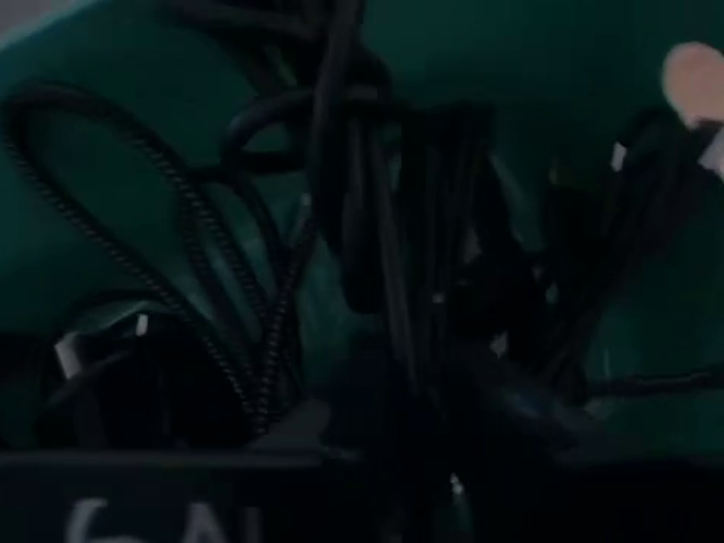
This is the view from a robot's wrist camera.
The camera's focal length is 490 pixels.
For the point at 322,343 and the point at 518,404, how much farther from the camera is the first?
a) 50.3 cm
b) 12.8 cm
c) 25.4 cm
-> b) 12.8 cm
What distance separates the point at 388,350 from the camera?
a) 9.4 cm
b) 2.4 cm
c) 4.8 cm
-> a) 9.4 cm
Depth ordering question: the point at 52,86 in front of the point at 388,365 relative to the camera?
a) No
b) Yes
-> a) No
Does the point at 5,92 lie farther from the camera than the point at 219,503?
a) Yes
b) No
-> a) Yes
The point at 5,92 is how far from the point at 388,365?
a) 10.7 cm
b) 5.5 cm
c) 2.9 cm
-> a) 10.7 cm
